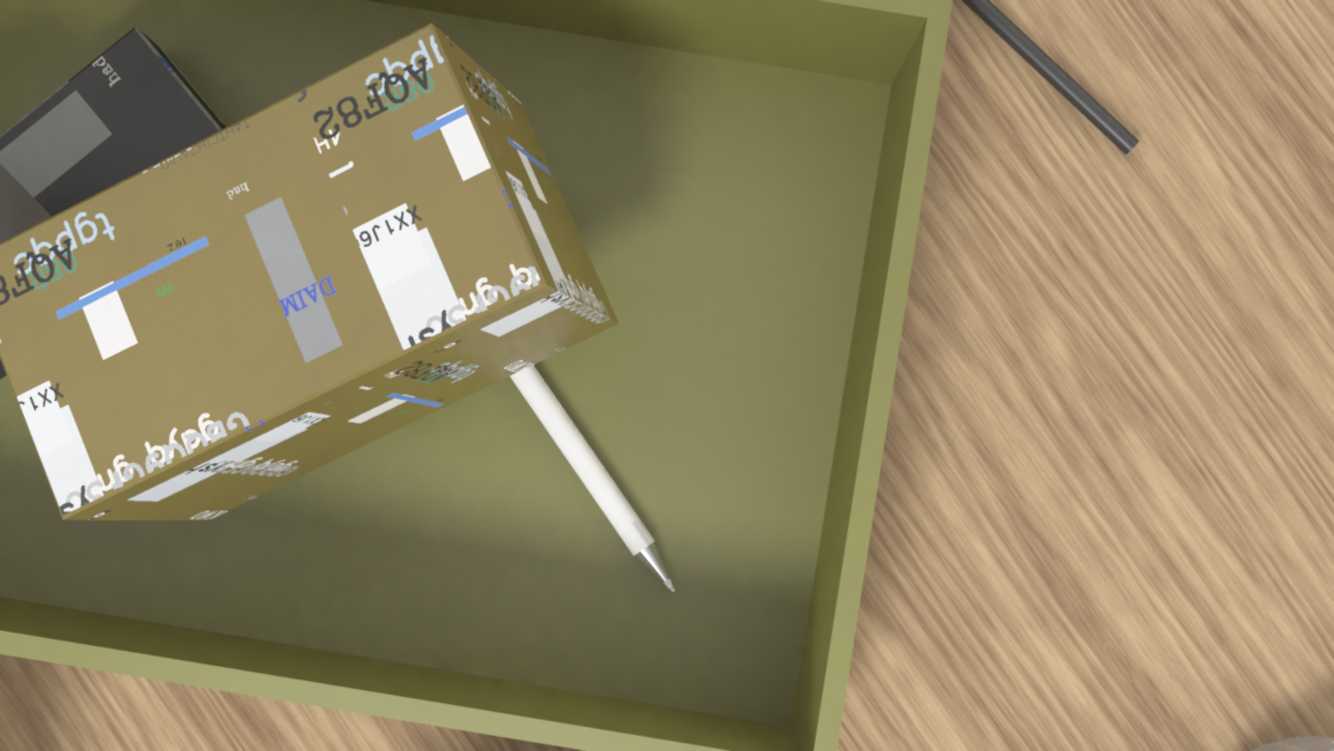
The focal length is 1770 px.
the box at pixel (293, 289) → point (52, 204) length: 130 mm
distant one of point (288, 396), point (414, 673): point (414, 673)
dist point (287, 657) to point (330, 61): 174 mm
distance point (41, 199) to point (873, 124): 237 mm
the box at pixel (293, 289) vs point (287, 657) nearer camera: the box at pixel (293, 289)
point (330, 61) depth: 519 mm
